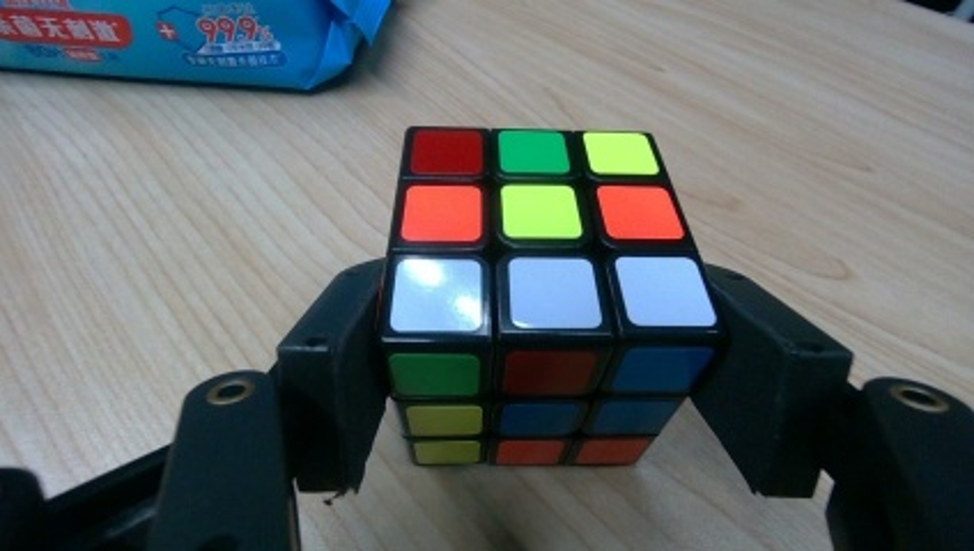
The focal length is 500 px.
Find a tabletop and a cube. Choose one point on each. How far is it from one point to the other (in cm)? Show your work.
Tabletop: at (173, 230), depth ≈ 16.2 cm
Cube: at (547, 285), depth ≈ 7.5 cm
Offset across the image ≈ 11.3 cm
Depth offset = 16.2 - 7.5 = 8.7 cm
Distance = √(offset across the image² + depth offset²) = √(11.3² + 8.7²) = 14.3 cm
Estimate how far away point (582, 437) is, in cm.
9.4
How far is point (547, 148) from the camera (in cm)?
9.4
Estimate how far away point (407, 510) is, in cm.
11.2
